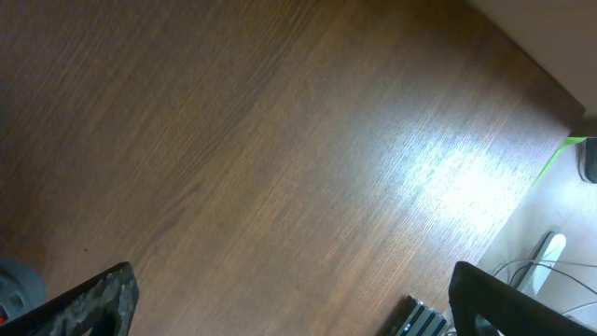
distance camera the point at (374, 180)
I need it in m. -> 0.392
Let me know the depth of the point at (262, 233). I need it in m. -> 0.381
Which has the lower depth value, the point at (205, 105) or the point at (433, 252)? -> point at (205, 105)
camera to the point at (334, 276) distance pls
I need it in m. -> 0.401
